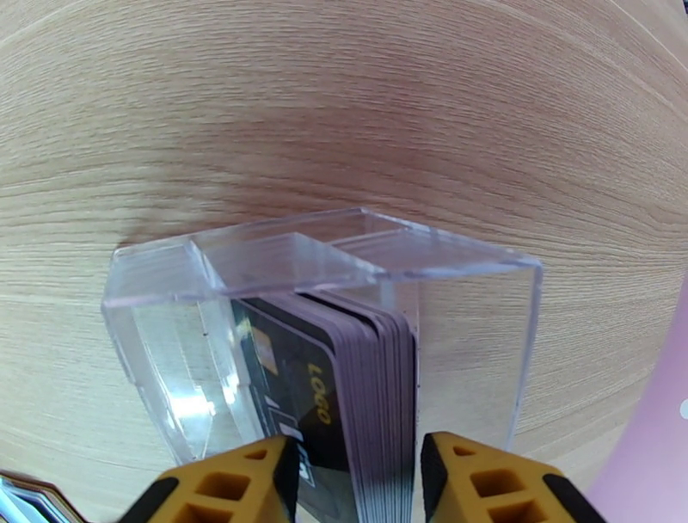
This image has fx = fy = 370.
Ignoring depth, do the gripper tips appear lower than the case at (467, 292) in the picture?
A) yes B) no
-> A) yes
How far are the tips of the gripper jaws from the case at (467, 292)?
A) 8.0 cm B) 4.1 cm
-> A) 8.0 cm
